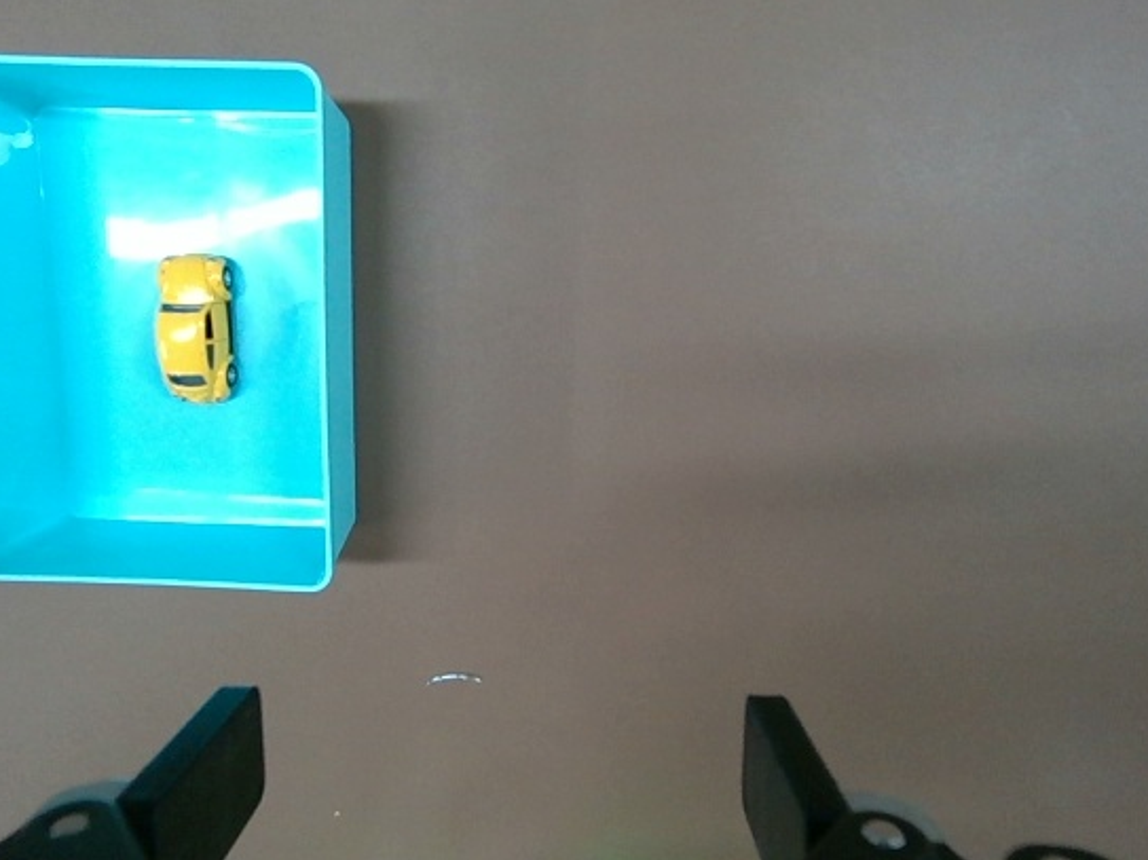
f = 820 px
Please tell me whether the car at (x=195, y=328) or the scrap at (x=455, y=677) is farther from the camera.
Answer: The scrap, it's more distant.
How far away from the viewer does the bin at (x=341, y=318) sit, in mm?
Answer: Roughly 553mm from the viewpoint.
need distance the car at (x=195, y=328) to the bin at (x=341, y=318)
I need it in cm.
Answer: Around 10.2cm.
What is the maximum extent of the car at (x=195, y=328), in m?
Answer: Best guess, 0.103m.
